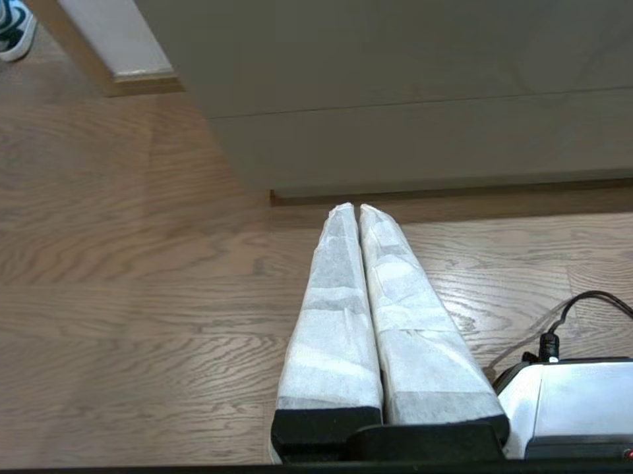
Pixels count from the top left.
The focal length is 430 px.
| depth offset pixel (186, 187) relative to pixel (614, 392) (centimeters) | 48.1 |
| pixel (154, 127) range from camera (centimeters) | 113.6 |
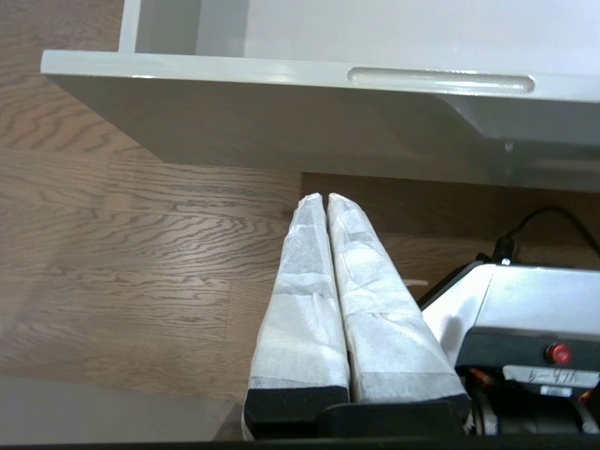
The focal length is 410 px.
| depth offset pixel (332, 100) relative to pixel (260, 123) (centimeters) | -5.4 |
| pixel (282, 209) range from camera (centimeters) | 89.9 |
